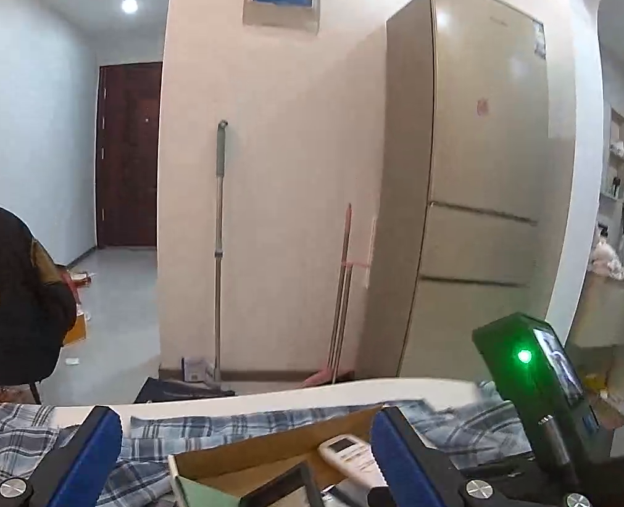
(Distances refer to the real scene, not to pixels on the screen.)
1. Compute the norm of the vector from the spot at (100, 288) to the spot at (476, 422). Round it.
Just about 3.00 metres.
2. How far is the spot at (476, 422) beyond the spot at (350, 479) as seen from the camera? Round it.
Roughly 0.12 metres farther from the camera.
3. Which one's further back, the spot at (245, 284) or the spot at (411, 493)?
the spot at (245, 284)
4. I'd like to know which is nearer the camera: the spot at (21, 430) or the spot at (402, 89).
That's the spot at (21, 430).
